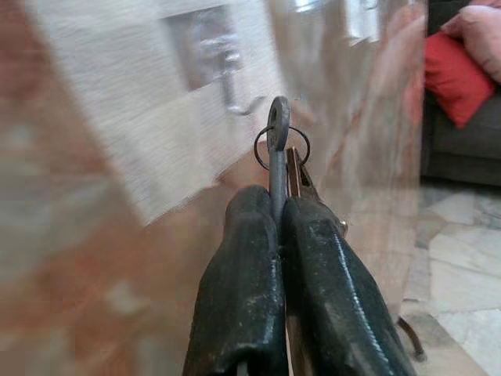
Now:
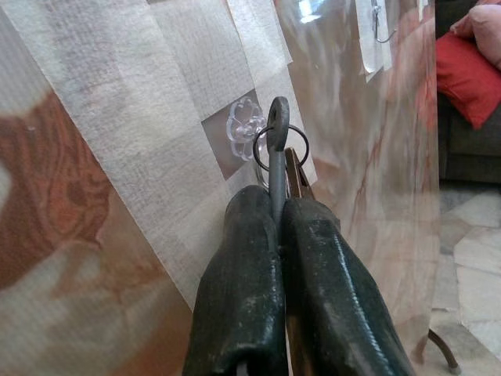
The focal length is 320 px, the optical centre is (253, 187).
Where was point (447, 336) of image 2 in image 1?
[416, 325]
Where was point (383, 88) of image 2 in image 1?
[367, 59]
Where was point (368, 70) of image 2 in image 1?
[352, 35]
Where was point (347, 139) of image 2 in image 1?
[325, 98]
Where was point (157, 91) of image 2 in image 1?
out of view
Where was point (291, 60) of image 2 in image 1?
out of view
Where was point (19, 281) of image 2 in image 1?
out of view
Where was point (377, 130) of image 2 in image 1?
[358, 99]
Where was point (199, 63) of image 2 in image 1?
out of view
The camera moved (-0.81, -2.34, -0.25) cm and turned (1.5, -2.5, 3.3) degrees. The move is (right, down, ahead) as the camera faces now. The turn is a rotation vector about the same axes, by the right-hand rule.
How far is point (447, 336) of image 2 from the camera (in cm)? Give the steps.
In image 1: (416, 325)
Lens distortion: small
With the camera's turn undone = (416, 325) rotated by (-1.5, 2.5, -3.3) degrees = (444, 328)
Disparity in y = 328 − 336 = -8 px, too small to triangulate
Estimated depth ≈ 91.9 cm
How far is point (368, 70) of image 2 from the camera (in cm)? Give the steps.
In image 1: (352, 35)
Lens distortion: small
With the camera's turn undone = (352, 35) rotated by (-1.5, 2.5, -3.3) degrees = (357, 37)
Disparity in y = 37 − 70 = -33 px
Pixels from centre = 37 − 187 = -150 px
Depth = (focal length × move down − pixels from centre × move ahead) / disparity = (320 × (-2.34) − (-150) × (-0.25)) / (-33) = (-748.8 − 37.5) / (-33) = -786.3 / (-33) = 23.8 cm
